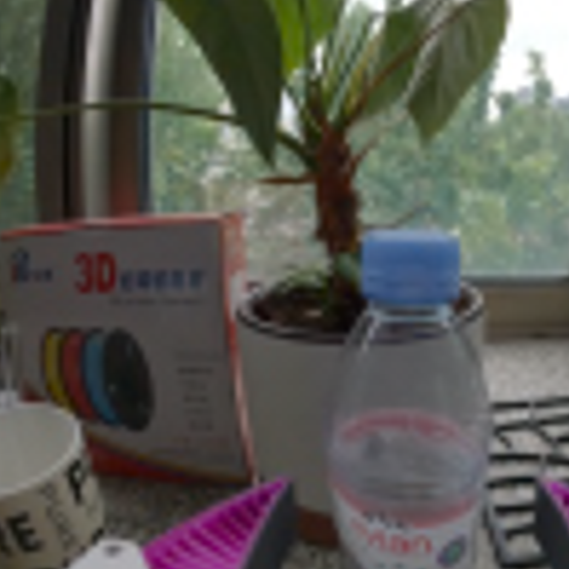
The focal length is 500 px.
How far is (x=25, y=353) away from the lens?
388 mm

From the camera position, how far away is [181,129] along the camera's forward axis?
679mm

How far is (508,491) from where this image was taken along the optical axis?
0.335m

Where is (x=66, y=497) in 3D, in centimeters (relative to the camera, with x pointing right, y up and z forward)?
(-10.5, -9.1, 19.6)

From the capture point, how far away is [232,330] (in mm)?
366

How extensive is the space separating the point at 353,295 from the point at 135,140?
18.65 inches

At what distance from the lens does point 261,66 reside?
261 mm

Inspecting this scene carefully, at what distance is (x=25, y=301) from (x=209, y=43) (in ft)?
0.804

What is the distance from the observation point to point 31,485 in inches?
7.10

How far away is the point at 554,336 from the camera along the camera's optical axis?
2.118ft

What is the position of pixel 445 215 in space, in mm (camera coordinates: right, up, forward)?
(220, 98, 670)

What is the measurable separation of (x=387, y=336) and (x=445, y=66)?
235mm

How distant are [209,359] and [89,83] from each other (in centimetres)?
42.7

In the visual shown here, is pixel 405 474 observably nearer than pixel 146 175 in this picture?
Yes

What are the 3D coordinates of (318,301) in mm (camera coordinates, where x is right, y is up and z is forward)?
(23, -11, 336)

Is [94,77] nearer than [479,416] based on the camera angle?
No

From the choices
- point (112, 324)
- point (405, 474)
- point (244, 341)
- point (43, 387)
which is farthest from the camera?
point (43, 387)

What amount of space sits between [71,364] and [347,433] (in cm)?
29.3

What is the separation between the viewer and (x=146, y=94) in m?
0.667

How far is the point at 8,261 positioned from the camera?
1.203ft

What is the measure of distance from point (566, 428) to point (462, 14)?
0.377 meters

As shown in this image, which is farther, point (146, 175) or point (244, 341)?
point (146, 175)

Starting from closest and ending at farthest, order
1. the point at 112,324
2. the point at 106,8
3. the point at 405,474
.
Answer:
1. the point at 405,474
2. the point at 112,324
3. the point at 106,8
